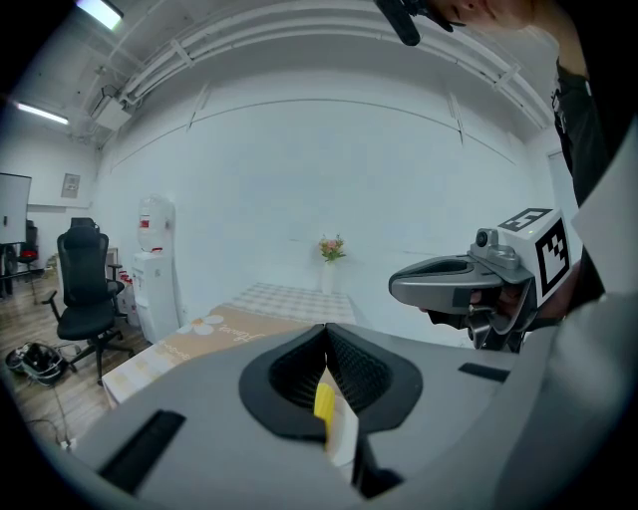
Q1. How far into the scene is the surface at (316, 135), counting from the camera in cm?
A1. 89.1 cm

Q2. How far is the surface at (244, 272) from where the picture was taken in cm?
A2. 99.9 cm

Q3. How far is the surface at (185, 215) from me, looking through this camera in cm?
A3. 100.7 cm

